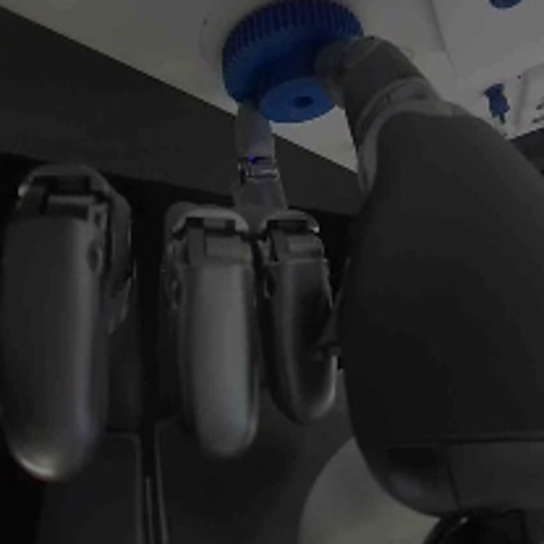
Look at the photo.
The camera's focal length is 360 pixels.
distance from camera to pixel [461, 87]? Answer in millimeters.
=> 182 millimeters
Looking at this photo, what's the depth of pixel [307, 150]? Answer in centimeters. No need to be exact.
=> 25 centimeters
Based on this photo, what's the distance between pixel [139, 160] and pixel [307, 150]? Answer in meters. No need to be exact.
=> 0.12 meters
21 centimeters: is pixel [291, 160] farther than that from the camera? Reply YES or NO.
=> YES
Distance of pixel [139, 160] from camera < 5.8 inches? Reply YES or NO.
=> NO
